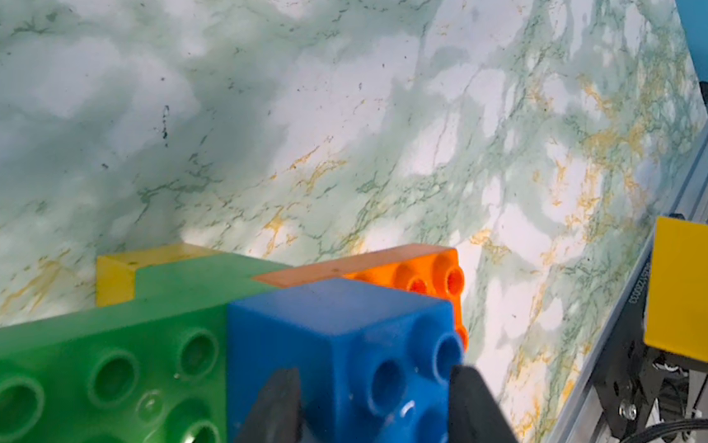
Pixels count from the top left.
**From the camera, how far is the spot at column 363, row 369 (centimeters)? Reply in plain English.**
The spot at column 363, row 369 has a depth from the camera of 10.3 cm.

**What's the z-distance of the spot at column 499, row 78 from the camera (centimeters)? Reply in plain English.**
From the viewpoint of this photo, the spot at column 499, row 78 is 35.1 cm away.

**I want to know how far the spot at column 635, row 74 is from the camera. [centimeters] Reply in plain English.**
The spot at column 635, row 74 appears at a camera distance of 48.3 cm.

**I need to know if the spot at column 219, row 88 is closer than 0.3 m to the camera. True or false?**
True

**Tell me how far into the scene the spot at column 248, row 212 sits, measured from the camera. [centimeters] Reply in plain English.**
The camera sees the spot at column 248, row 212 at a depth of 23.9 cm.

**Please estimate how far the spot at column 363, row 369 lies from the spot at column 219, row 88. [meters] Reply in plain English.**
The vector from the spot at column 363, row 369 to the spot at column 219, row 88 has a length of 0.155 m.

